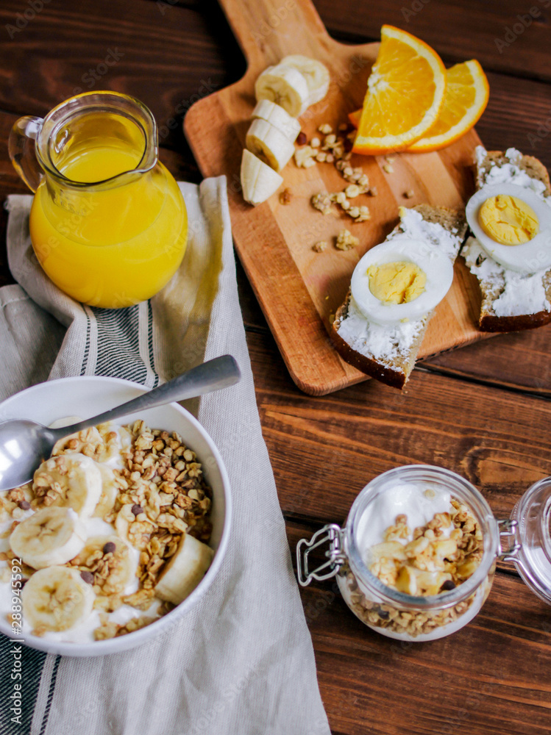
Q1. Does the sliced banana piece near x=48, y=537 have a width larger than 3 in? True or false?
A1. false

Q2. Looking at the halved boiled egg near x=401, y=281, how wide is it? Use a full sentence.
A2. To fit around the halved boiled egg near x=401, y=281, the fingers should spread 1.7 in.

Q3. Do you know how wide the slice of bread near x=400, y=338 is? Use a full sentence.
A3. In reality, the slice of bread near x=400, y=338 is 1.8 in wide.

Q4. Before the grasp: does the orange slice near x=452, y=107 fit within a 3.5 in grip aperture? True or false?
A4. true

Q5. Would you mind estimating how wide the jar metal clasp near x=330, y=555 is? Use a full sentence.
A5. The real width of the jar metal clasp near x=330, y=555 is roughly 1.0 in.

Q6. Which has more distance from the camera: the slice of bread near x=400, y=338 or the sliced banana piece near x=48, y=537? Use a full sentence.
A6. Between the slice of bread near x=400, y=338 and the sliced banana piece near x=48, y=537, the one that lies farther from the camera is the slice of bread.

